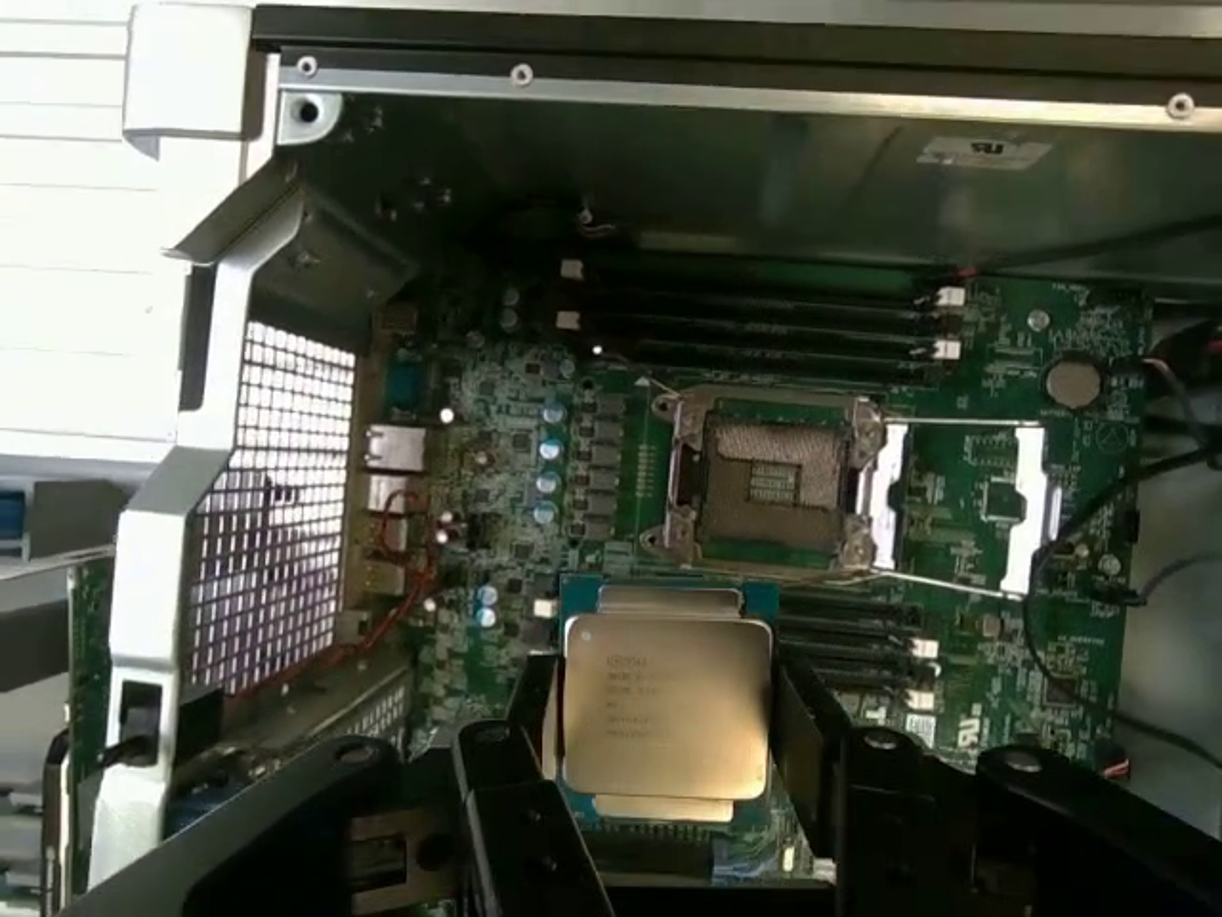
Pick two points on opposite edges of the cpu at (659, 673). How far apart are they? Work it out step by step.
Physical span ≈ 4.5 cm
Endpoints: (654, 822), (663, 582)
Span in pixels = √((663 - 654)² + (822 - 582)²) = 240 px
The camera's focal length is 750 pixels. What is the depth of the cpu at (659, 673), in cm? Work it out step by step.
Depth = focal length × physical span / span in pixels = 750 × 4.5 / 240 = 14.1 cm
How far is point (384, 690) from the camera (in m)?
0.30
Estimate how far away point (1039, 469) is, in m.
0.26
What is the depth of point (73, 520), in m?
0.34
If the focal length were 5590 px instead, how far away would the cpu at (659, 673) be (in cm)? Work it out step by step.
Depth = focal length × physical span / span in pixels = 5590 × 4.5 / 240 = 104.8 cm
